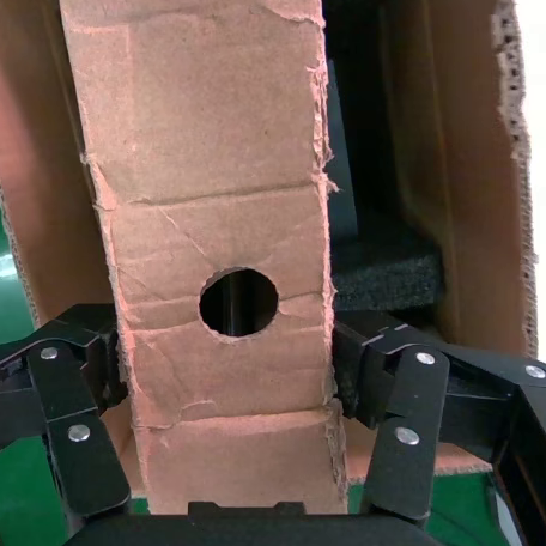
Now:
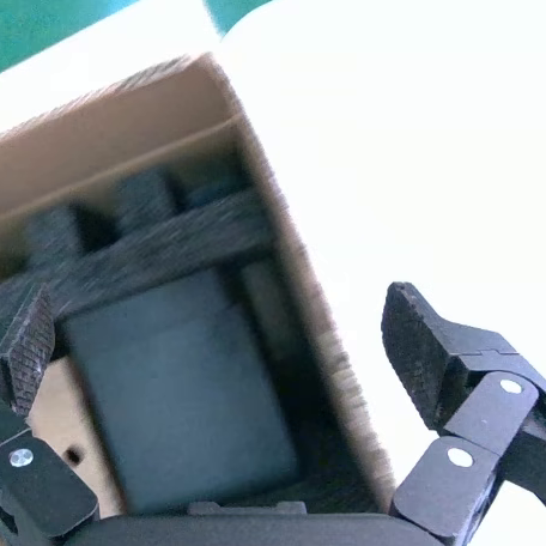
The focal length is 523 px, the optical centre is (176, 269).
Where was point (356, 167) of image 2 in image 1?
out of view
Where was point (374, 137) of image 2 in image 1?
out of view
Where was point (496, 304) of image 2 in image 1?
out of view
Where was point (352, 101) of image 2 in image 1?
out of view
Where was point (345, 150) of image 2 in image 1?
out of view
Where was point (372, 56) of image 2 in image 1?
out of view
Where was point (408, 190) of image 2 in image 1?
out of view
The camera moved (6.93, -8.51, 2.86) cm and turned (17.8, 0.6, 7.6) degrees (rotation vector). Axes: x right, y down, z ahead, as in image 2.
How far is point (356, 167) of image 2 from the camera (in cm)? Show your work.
Same point in image 1: out of view, so can't triangulate
Depth by eye ~ 42.0 cm
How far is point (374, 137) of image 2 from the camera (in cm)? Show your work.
Same point in image 1: out of view, so can't triangulate
Depth by eye ~ 41.7 cm
